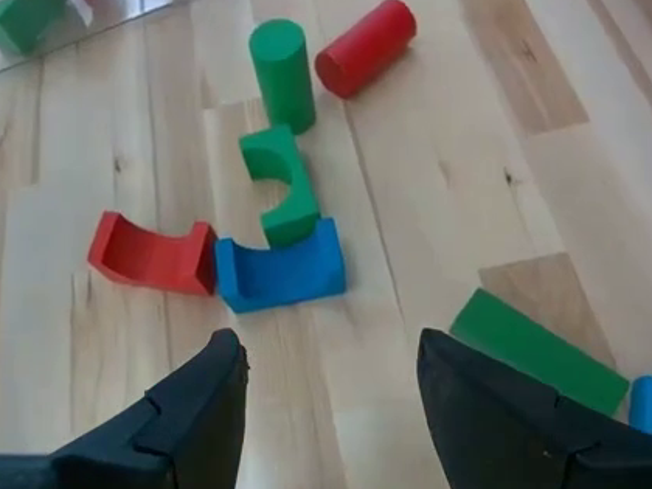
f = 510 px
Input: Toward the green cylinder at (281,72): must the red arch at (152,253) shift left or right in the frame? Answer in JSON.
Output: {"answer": "right"}
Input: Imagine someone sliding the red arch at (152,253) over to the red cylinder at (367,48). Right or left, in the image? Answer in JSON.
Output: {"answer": "right"}
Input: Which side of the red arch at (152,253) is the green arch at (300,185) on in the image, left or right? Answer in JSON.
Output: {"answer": "right"}
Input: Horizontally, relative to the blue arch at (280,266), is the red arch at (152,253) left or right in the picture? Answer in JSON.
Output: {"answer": "left"}
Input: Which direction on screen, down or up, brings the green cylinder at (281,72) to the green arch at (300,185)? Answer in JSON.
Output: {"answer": "down"}
